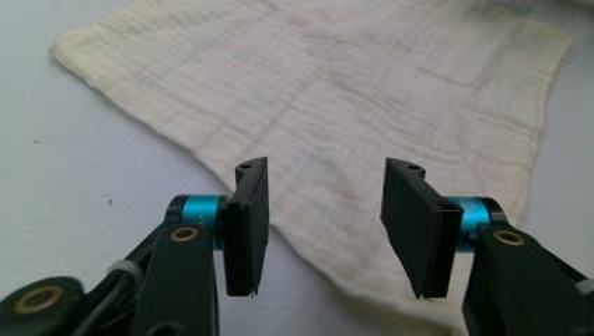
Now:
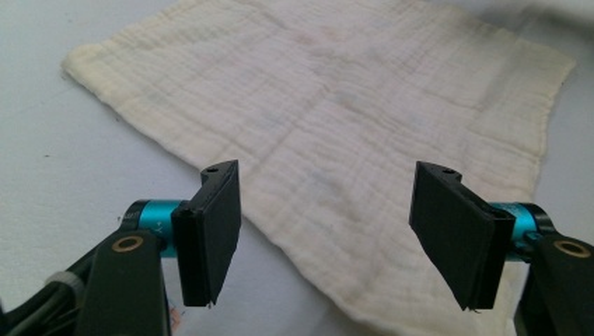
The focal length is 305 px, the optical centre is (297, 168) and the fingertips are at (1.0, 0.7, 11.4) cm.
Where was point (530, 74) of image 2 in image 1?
[527, 51]
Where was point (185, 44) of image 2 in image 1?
[175, 28]
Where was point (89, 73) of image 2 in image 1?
[77, 58]
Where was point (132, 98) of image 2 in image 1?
[122, 83]
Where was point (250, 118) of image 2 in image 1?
[242, 99]
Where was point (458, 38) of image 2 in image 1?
[454, 17]
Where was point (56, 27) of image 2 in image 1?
[42, 13]
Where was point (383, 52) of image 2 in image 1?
[377, 32]
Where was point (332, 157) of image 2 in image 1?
[327, 136]
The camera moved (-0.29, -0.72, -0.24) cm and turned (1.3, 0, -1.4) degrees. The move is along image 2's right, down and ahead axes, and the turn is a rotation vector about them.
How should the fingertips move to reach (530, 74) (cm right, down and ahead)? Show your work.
Match in image 1: (527, 51)
Lens distortion: small
With the camera's turn undone = (527, 51) rotated by (-1.3, 0, 1.4) degrees = (528, 64)
Parallax in y = 64 - 74 = -10 px
Pixels from centre = 64 - 168 = -104 px
Depth = (focal length · move down - pixels from centre · move ahead) / parallax = (305 · (-0.72) - (-104) · (-0.24)) / (-10) = (-219.6 - 24.96) / (-10) = -244.56 / (-10) = 24.5 cm
Right of the camera ≈ 18.9 cm
Down from the camera ≈ -7.6 cm
Offset = (right, down, depth) - fingertips = (18.9, -7.6, 24.5) - (1.0, 0.7, 11.4) = (17.9, -8.3, 13.1) cm
Between the fingers? no
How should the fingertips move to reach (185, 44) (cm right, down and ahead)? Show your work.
Match in image 1: (175, 28)
Lens distortion: small
With the camera's turn undone = (175, 28) rotated by (-1.3, 0, 1.4) degrees = (180, 33)
Parallax in y = 33 - 44 = -11 px
Pixels from centre = 33 - 168 = -135 px
Depth = (focal length · move down - pixels from centre · move ahead) / parallax = (305 · (-0.72) - (-135) · (-0.24)) / (-11) = (-219.6 - 32.4) / (-11) = -252 / (-11) = 22.9 cm
Right of the camera = (x - centre x) · depth / focal length = (185 - 297) · 22.9 / 305 = -8.4 cm
Down from the camera = (y - centre y) · depth / focal length = (44 - 168) · 22.9 / 305 = -9.3 cm
Offset = (right, down, depth) - fingertips = (-8.4, -9.3, 22.9) - (1.0, 0.7, 11.4) = (-9.4, -10.0, 11.5) cm
Between the fingers? no
